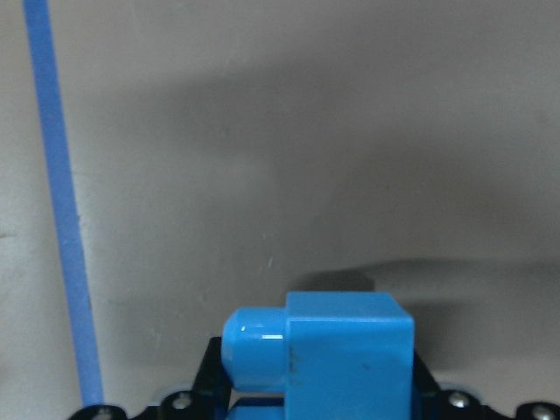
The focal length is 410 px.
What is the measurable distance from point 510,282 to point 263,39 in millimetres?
134

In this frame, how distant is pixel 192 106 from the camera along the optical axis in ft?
0.518

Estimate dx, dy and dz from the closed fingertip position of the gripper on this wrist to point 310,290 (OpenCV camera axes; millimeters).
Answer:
(-1, -26, 2)

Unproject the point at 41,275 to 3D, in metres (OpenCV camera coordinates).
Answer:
(-0.099, 0.026, 0.167)

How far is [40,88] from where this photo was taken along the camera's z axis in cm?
16.0

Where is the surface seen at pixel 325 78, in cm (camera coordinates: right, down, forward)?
(1.6, -5.1, 15.5)

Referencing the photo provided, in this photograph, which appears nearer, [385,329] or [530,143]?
[385,329]

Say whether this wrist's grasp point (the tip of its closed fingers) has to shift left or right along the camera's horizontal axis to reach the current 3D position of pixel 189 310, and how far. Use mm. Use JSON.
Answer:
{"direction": "left", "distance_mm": 50}

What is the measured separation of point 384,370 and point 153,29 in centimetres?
14.7

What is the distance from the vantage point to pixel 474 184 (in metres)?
0.156

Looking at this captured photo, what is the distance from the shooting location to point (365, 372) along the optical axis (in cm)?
12.2

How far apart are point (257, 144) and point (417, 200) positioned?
66mm

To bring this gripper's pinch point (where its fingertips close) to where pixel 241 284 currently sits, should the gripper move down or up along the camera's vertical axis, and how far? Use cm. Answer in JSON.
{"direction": "up", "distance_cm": 2.8}

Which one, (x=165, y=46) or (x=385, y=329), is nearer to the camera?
(x=385, y=329)

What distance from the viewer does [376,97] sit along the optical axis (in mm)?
155

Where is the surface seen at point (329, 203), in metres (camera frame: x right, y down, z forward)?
(0.018, -0.003, 0.159)

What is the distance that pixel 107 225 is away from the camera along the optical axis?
0.538ft

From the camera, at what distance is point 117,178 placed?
0.531 feet

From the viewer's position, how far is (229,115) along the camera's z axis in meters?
0.158

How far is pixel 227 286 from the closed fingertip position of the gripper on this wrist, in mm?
44

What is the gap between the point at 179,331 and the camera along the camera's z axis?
167mm

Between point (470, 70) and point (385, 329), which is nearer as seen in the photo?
point (385, 329)

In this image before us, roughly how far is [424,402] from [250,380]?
52mm

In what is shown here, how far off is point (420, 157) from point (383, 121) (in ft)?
0.066

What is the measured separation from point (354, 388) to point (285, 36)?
0.412 feet
